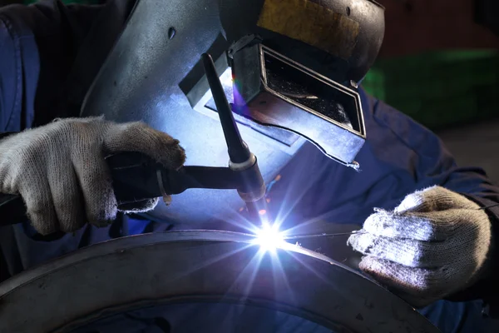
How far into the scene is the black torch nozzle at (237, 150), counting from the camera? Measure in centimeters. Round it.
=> The estimated depth of the black torch nozzle at (237, 150) from the camera is 61 cm.
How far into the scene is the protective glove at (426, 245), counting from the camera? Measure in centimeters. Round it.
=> The estimated depth of the protective glove at (426, 245) from the camera is 72 cm.
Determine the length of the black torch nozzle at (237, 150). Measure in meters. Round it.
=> The overall length of the black torch nozzle at (237, 150) works out to 0.15 m.
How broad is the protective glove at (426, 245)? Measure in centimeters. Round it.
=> A gripper closing on the protective glove at (426, 245) needs an opening of about 11 cm.
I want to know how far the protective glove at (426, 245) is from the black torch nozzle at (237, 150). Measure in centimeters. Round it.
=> The distance from the protective glove at (426, 245) to the black torch nozzle at (237, 150) is 24 cm.
